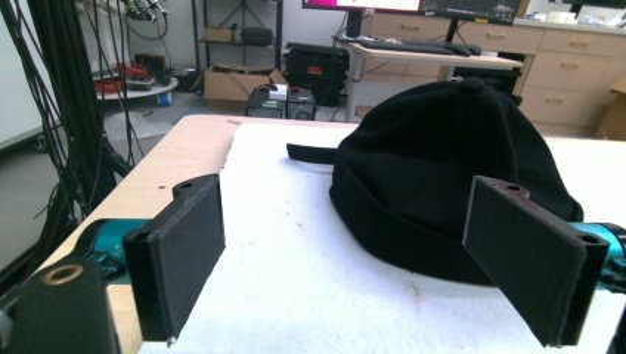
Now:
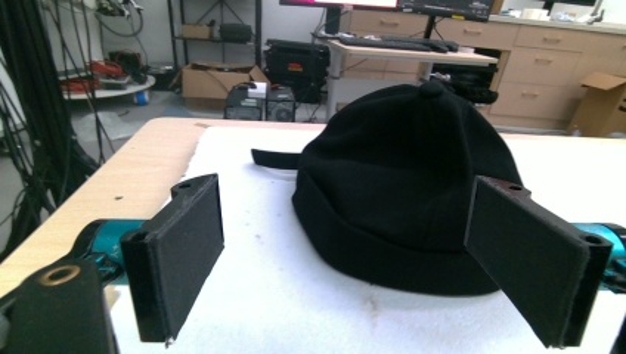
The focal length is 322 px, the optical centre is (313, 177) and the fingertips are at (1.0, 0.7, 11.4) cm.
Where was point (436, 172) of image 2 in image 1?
[478, 166]
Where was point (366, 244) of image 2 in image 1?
[409, 232]
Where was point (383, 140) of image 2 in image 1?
[422, 135]
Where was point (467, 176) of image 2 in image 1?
[512, 169]
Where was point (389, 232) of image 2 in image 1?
[432, 221]
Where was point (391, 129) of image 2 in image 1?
[431, 124]
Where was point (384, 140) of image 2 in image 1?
[423, 135]
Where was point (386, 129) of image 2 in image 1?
[425, 124]
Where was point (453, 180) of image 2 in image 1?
[497, 174]
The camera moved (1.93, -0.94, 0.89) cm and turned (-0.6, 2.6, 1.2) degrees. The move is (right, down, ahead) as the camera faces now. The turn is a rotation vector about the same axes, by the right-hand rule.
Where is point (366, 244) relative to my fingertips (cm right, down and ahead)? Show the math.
In image 1: (409, 232)
Lens distortion: small
Without the rotation = (409, 232) rotated by (0.6, -2.6, -1.2) degrees = (394, 226)
Parallax in x = 394 − 366 = 28 px
Pixels from centre = 394 − 313 = 81 px
Depth = (focal length × move right − pixels from centre × move ahead) ÷ parallax = (322 × 1.93 − 81 × 0.89) ÷ 28 = (621.46 − 72.09) ÷ 28 = 549.37 ÷ 28 = 19.6 cm
Right of the camera = (x − centre x) × depth ÷ focal length = (366 − 313) × 19.6 ÷ 322 = 3.2 cm
Down from the camera = (y − centre y) × depth ÷ focal length = (244 − 177) × 19.6 ÷ 322 = 4.1 cm
From the fingertips = (right, down, depth) − fingertips = (3.2, 4.1, 19.6) − (1.0, 0.7, 11.4) = (2.2, 3.4, 8.2) cm
Between the fingers? no
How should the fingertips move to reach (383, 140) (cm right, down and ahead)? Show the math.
In image 1: (422, 135)
Lens distortion: small
Without the rotation = (422, 135) rotated by (0.6, -2.6, -1.2) degrees = (405, 130)
Parallax in x = 405 − 383 = 22 px
Pixels from centre = 405 − 313 = 92 px
Depth = (focal length × move right − pixels from centre × move ahead) ÷ parallax = (322 × 1.93 − 92 × 0.89) ÷ 22 = (621.46 − 81.88) ÷ 22 = 539.58 ÷ 22 = 24.5 cm
Right of the camera = (x − centre x) × depth ÷ focal length = (383 − 313) × 24.5 ÷ 322 = 5.3 cm
Down from the camera = (y − centre y) × depth ÷ focal length = (140 − 177) × 24.5 ÷ 322 = -2.8 cm
From the fingertips = (right, down, depth) − fingertips = (5.3, -2.8, 24.5) − (1.0, 0.7, 11.4) = (4.3, -3.5, 13.1) cm
Between the fingers? no
